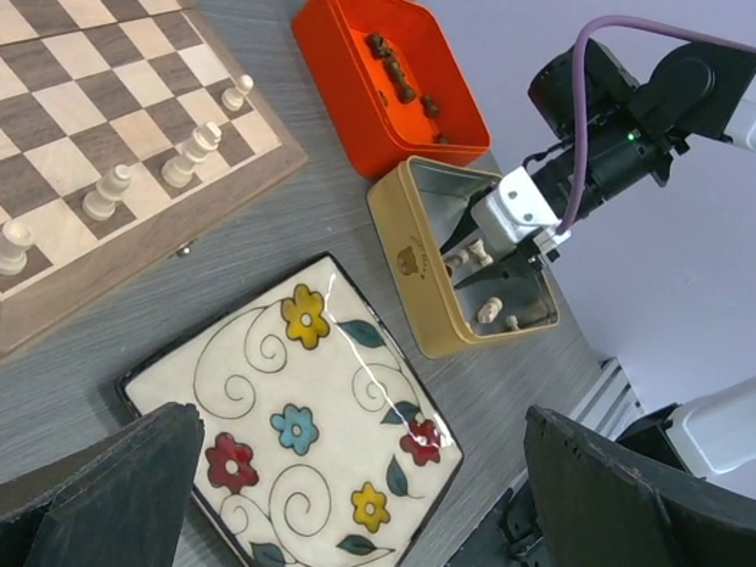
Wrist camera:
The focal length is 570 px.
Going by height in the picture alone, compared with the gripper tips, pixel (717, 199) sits higher.
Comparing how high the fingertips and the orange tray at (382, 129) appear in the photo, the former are lower.
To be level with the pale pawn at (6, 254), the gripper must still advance 13 cm.
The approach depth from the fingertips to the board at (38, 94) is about 24 cm.
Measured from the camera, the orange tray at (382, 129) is 51 cm away.
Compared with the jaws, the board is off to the left.
